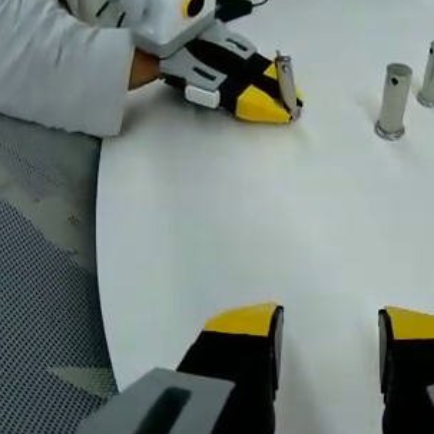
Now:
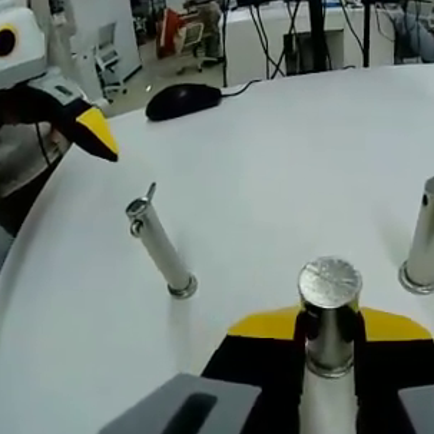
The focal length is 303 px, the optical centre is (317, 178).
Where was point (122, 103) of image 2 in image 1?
hidden
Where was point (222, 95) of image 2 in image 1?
[252, 5]
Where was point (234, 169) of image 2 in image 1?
[292, 54]
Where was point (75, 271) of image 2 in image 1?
[193, 135]
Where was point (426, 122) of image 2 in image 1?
[416, 21]
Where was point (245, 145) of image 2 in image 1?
[291, 39]
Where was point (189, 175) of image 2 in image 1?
hidden
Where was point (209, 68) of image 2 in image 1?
out of view
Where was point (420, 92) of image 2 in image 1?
out of view
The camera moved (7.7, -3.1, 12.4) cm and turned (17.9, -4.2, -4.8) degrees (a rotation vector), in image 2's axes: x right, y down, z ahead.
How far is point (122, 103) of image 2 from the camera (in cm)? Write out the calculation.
In image 1: hidden, so can't triangulate
Estimated depth ≈ 269.9 cm
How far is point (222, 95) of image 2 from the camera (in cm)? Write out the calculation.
In image 1: (252, 5)
Lens distortion: too large to triangulate
Estimated depth ≈ 41.1 cm
